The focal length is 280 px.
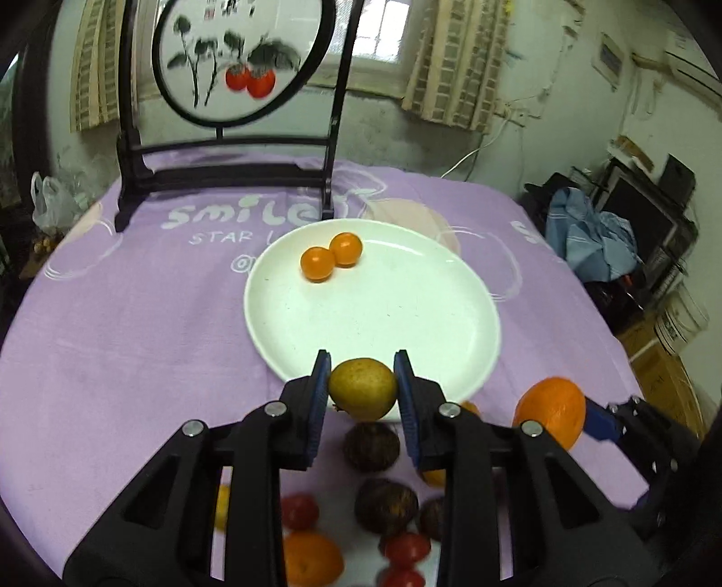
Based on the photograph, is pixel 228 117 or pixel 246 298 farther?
pixel 228 117

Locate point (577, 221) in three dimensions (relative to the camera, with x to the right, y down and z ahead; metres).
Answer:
(0.865, -0.262, 0.834)

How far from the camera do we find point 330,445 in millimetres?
187

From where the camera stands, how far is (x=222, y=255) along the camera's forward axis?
299 mm

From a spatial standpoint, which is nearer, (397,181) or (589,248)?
(397,181)

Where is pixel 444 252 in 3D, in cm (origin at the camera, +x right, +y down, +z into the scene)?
(10.7, -4.4, 34.1)

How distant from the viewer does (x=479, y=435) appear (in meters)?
0.062

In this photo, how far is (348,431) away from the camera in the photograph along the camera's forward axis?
0.199 meters

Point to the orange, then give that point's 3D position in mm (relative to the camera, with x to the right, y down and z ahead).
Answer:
(551, 413), at (90, 59, 98)

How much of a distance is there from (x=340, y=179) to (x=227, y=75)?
0.917ft

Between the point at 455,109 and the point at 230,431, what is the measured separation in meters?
0.958

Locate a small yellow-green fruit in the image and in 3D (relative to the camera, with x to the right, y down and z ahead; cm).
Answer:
(362, 389), at (0.1, 3.9, 10.1)

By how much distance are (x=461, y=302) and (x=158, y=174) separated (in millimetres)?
496

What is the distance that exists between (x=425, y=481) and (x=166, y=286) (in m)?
0.317

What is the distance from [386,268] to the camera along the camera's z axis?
335 millimetres

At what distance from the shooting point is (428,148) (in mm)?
999

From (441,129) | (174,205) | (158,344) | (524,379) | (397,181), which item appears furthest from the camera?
(441,129)

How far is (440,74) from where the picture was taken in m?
0.612

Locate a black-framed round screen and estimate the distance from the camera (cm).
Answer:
(234,68), 25.3 cm

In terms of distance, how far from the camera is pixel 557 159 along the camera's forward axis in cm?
102.8

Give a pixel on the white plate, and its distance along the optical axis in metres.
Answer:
[406,316], 0.290 metres

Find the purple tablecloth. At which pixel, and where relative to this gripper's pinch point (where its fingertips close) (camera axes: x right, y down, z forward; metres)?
(135,339), offset (-0.221, 0.016, 0.072)
